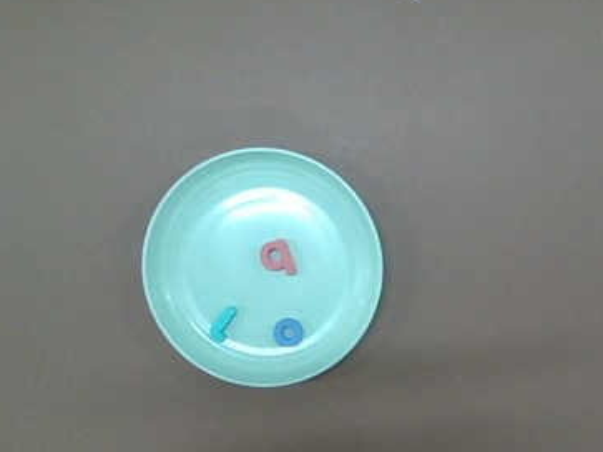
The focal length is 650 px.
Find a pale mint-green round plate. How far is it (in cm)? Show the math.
Position in the image: (259, 311)
Opposite edges: (143, 267), (382, 267)
Span in pixels = 382 - 143 = 239 px
Physical span ≈ 19.7 cm
Depth = focal length * physical span / span in pixels = 650 * 19.7 / 239 = 53.6 cm
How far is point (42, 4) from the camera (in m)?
0.525
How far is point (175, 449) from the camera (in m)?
0.573
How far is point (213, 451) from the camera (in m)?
0.574
